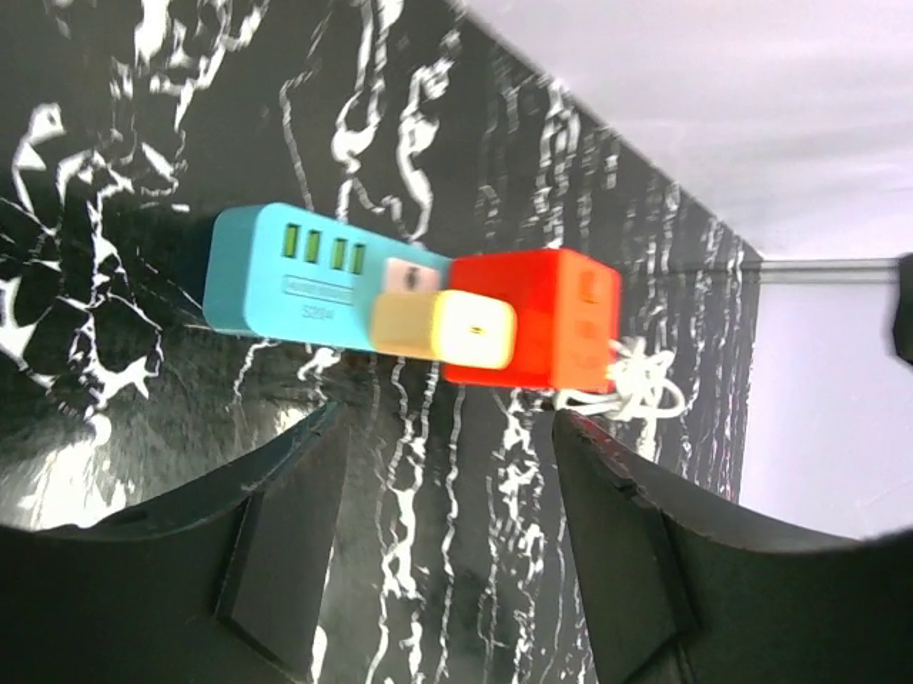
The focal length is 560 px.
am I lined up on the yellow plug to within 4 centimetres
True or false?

True.

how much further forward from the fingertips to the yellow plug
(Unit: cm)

5.7 centimetres.

